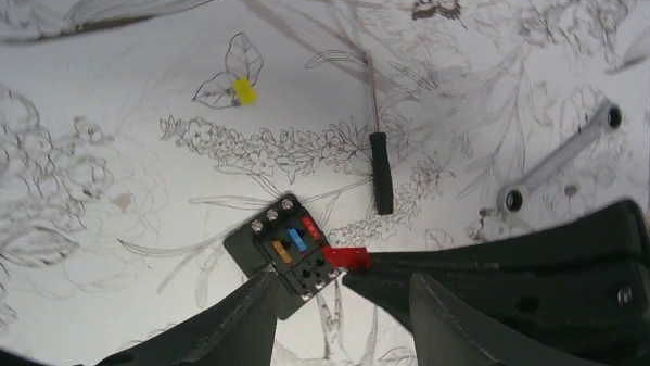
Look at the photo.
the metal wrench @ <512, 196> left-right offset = Right by 190 millimetres.
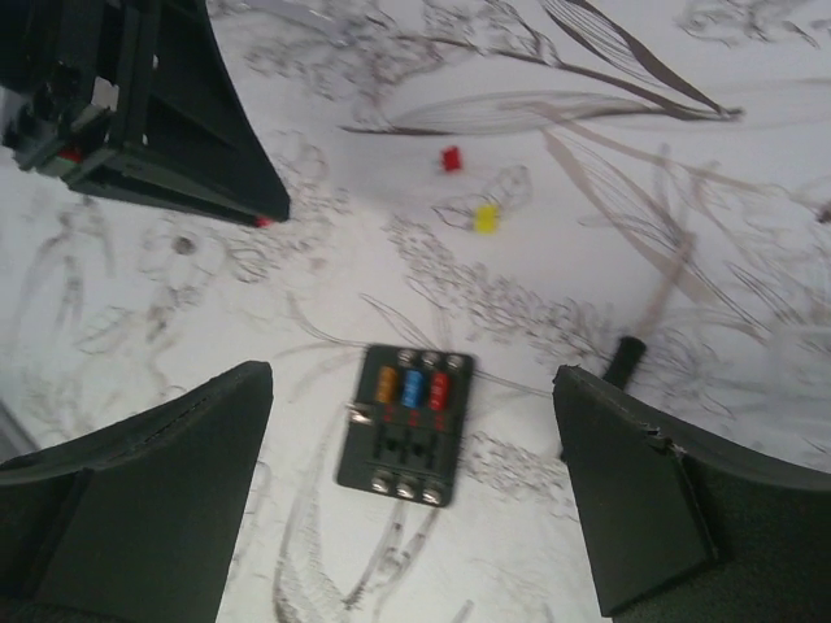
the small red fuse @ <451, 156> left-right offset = Right by 27 millimetres.
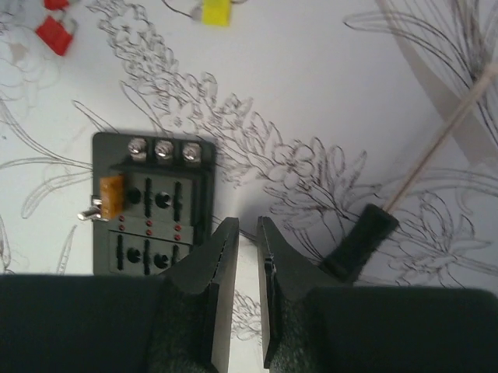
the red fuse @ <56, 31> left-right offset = Left by 99 millimetres.
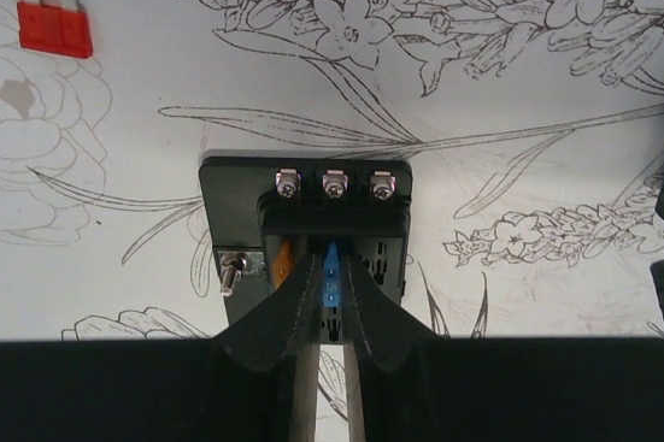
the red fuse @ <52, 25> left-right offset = Left by 73 millimetres.
